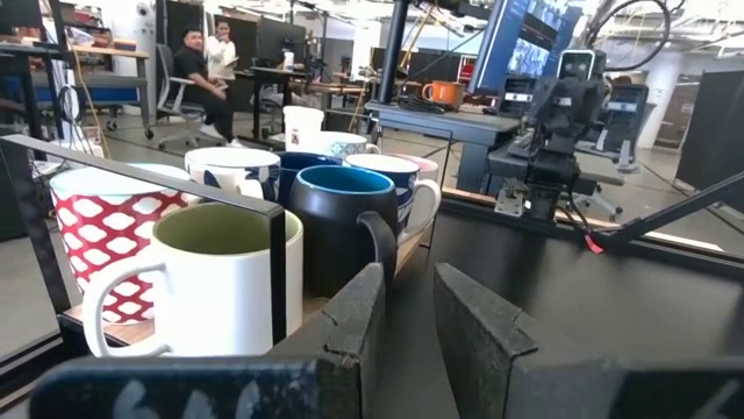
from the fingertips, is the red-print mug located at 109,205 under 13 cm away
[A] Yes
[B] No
B
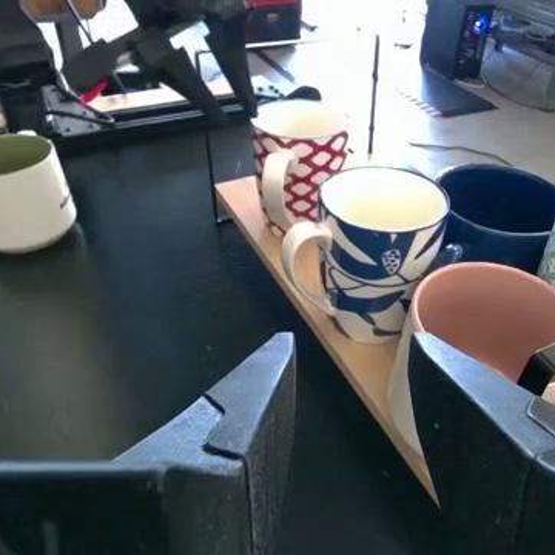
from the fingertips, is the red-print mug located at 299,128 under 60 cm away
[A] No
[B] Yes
B
